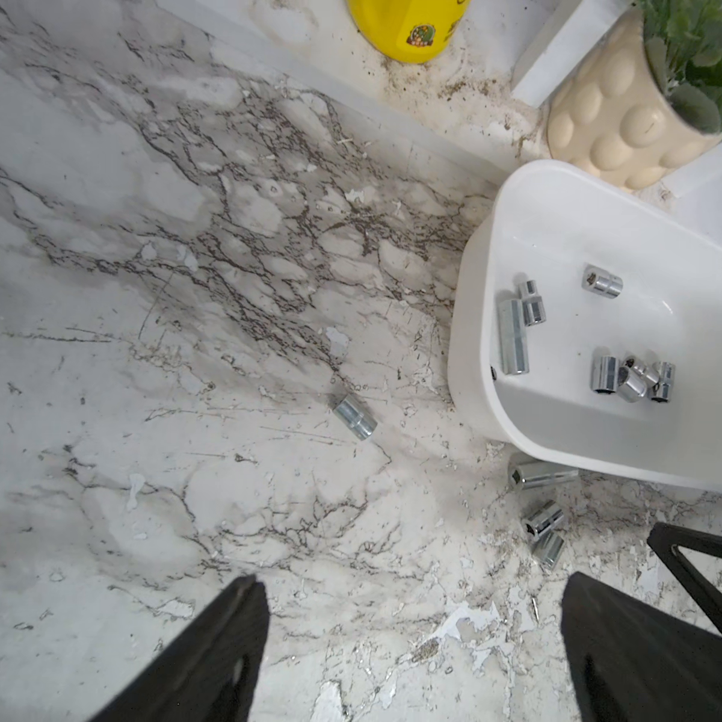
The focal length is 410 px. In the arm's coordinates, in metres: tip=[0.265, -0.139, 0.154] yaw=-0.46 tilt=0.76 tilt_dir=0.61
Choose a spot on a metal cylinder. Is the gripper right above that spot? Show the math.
Metal cylinder: pixel (606, 367)
Going straight down, the gripper lands at: (306, 510)
Error right in the image ≈ 0.215 m
Error up in the image ≈ 0.086 m
Image right, in the arm's axes = (cos(yaw), sin(yaw)) = (cos(-0.46), sin(-0.46)) = (0.896, -0.444)
Image up, in the arm's axes = (-sin(yaw), cos(yaw)) = (0.444, 0.896)
Move = error right * image right + error up * image up = 0.215 * (0.896, -0.444) + 0.086 * (0.444, 0.896) = (0.231, -0.018) m
Target = tip + move = (0.265, -0.139) + (0.231, -0.018) = (0.496, -0.157) m
Distance to move = sqrt(0.231^2 + (-0.018)^2) = 0.232 m
Lined up (within 0.02 m)? 0.232 >= 0.02, so no
